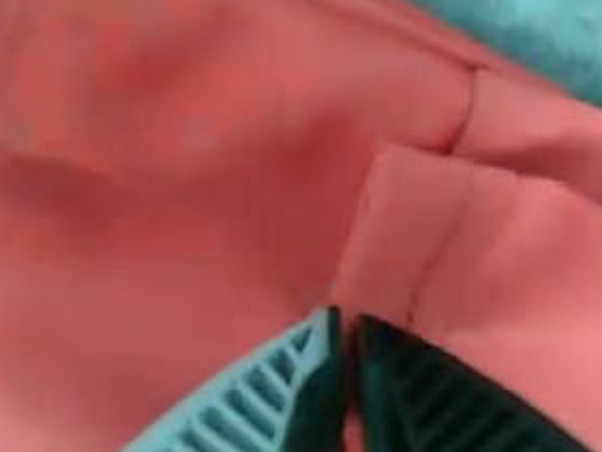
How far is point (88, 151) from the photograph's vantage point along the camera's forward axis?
131mm

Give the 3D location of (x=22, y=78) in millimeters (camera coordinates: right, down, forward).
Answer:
(-34, -19, 125)

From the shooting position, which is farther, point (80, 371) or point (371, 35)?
point (80, 371)

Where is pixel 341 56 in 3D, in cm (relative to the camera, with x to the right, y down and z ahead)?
(0.5, -2.2, 12.3)

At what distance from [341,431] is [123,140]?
1.88 inches

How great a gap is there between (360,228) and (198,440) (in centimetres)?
3.9

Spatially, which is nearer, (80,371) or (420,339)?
(420,339)

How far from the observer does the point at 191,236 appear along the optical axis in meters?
0.137

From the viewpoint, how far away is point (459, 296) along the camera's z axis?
0.132m

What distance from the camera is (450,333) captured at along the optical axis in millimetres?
134

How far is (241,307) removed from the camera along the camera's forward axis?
0.140m

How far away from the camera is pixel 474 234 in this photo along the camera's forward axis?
129 millimetres

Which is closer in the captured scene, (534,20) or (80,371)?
(534,20)

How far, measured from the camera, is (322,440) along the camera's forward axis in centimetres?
11.8

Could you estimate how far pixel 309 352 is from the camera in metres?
0.121

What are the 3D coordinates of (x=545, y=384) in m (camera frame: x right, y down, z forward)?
(0.034, 0.023, 0.135)

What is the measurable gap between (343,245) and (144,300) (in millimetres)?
30

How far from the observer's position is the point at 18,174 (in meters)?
0.133

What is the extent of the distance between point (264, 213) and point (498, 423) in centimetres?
4.5

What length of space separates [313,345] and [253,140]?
28mm

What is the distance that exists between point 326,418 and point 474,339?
27mm
